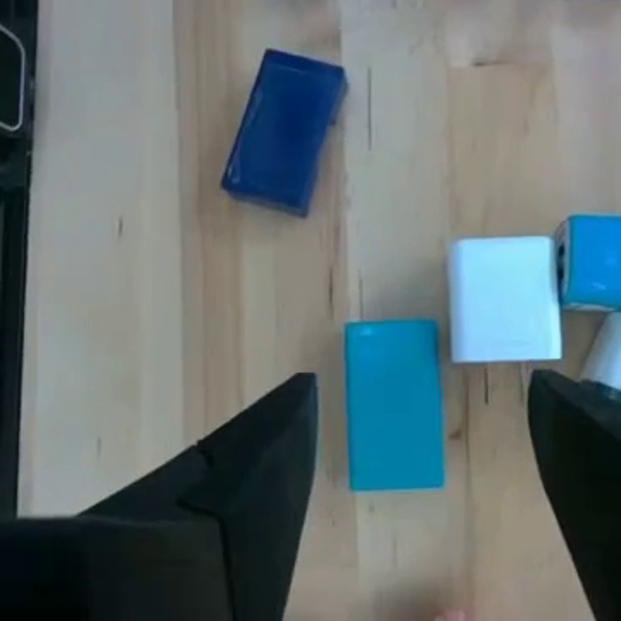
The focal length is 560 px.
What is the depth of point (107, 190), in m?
0.245
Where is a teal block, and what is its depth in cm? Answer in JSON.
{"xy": [395, 406], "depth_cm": 21.0}
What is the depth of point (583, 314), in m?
0.220
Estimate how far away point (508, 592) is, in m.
0.215
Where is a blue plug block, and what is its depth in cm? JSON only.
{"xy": [620, 261], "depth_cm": 19.5}
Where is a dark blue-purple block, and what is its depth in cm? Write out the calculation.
Pixel: (283, 128)
Edge pixels: (261, 204), (307, 58)
Apparent size = sqrt((307 - 261)**2 + (204 - 58)**2) = 153 px
Real size ~ 6.3 cm
Distance from the camera = focal length * real size / apparent size = 560 * 6.3 / 153 = 23.1 cm
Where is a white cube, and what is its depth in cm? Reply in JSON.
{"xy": [502, 297], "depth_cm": 20.1}
